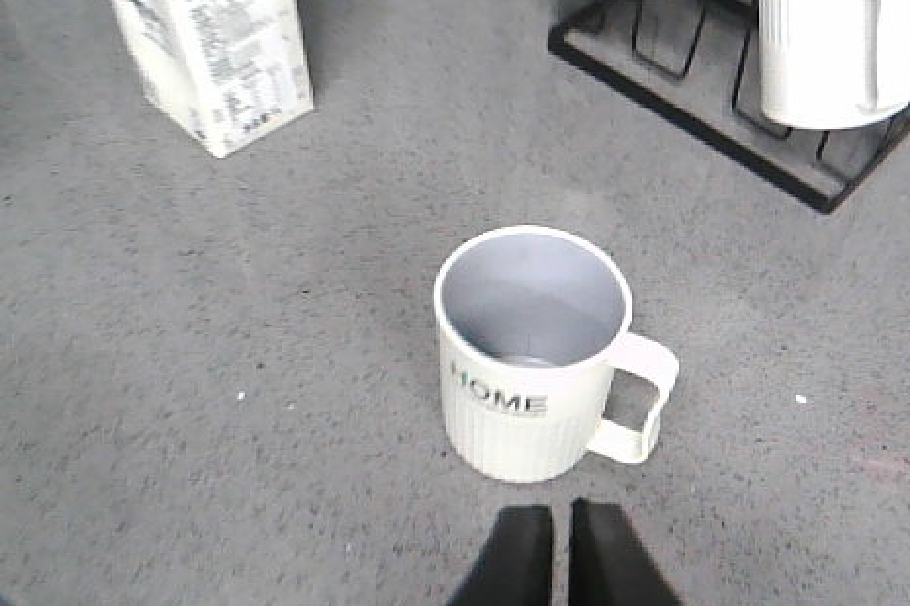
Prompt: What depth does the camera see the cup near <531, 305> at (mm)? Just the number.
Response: 451

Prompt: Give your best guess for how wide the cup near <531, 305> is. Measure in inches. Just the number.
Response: 3.5

